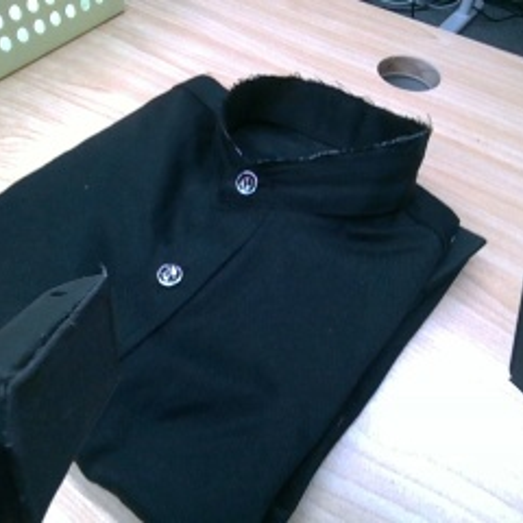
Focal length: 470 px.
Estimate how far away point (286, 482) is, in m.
0.18
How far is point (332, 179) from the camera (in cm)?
22.1
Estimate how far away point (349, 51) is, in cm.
38.4
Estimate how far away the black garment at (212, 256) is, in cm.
24.2
